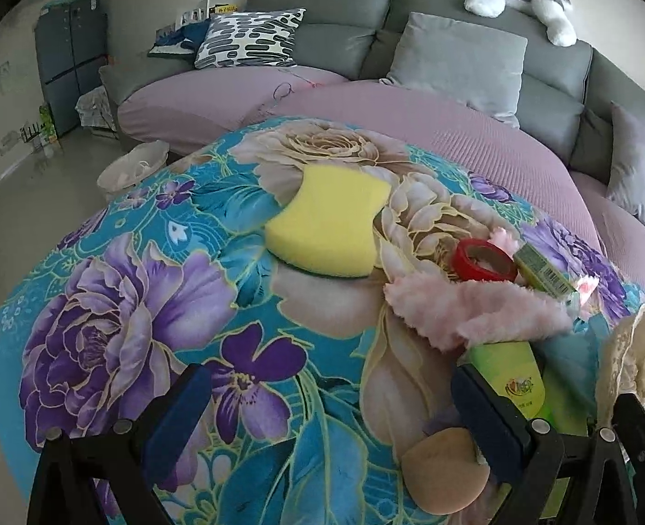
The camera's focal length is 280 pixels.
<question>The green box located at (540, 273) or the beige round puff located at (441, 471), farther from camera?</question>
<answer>the green box</answer>
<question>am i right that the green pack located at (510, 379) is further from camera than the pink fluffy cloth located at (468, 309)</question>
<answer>no</answer>
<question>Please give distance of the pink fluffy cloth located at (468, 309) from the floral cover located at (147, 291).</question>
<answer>about 22.5 centimetres</answer>
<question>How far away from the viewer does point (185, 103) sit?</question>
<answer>about 65.2 centimetres</answer>
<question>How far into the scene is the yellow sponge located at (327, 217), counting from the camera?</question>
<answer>about 19.7 centimetres</answer>
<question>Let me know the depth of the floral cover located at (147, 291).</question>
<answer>about 18.2 centimetres</answer>
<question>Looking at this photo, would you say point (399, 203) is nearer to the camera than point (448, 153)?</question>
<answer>yes</answer>
